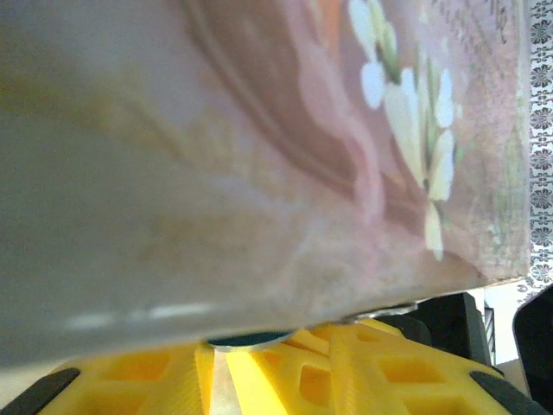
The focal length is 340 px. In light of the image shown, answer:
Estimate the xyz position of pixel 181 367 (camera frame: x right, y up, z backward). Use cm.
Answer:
(-1.7, -3.0, -6.6)

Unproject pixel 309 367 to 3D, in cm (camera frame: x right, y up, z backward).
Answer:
(1.2, -5.0, -10.7)

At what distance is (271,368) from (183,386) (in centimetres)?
4.7

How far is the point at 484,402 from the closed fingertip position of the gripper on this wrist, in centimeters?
5.2

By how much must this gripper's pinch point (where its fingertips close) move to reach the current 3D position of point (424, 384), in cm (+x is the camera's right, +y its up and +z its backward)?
(2.7, 0.3, 3.4)

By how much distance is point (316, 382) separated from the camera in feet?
0.349

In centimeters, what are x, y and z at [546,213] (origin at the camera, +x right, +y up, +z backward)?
(41.9, -0.4, -51.0)

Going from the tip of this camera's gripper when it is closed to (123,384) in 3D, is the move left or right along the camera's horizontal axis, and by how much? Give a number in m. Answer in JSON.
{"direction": "left", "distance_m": 0.027}

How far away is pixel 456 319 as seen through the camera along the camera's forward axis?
138 millimetres

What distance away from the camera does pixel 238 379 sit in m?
0.116

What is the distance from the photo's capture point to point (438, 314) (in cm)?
14.6

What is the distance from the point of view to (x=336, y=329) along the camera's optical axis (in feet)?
0.287

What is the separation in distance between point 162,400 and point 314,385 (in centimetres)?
6.5

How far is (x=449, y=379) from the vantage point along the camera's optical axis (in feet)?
0.201

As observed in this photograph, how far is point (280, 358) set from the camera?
107 millimetres

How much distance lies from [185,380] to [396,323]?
87mm

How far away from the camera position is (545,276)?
1.729ft

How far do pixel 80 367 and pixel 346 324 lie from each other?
5.9cm

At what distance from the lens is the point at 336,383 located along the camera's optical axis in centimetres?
8.8

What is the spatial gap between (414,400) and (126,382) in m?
0.050
